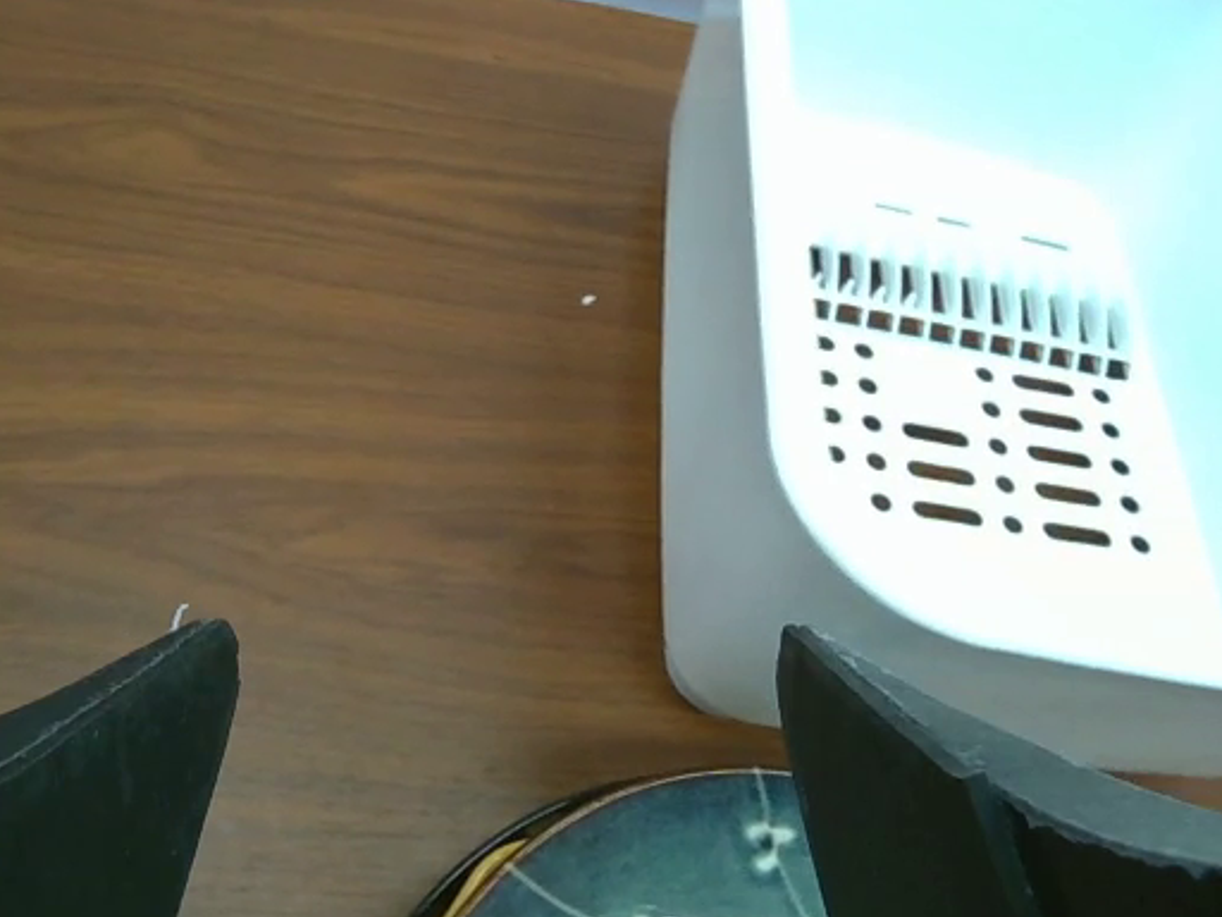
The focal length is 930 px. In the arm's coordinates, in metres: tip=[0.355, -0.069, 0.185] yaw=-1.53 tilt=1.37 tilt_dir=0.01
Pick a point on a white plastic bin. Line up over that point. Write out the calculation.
White plastic bin: at (984, 287)
Where the gripper would land: (429, 835)
Gap right in the image ≈ 0.234 m
Gap up in the image ≈ 0.239 m
Image right, in the arm's axes = (cos(yaw), sin(yaw)) = (cos(-1.53), sin(-1.53)) = (0.041, -0.999)
Image up, in the arm's axes = (-sin(yaw), cos(yaw)) = (0.999, 0.041)
Move = gap right × image right + gap up × image up = 0.234 × (0.041, -0.999) + 0.239 × (0.999, 0.041) = (0.248, -0.224) m
Target = tip + move = (0.355, -0.069) + (0.248, -0.224) = (0.603, -0.293) m
Length of the move = √(0.248² + (-0.224)²) = 0.334 m
Lined up before the move (within 0.02 m)? 0.334 ≥ 0.02, so no
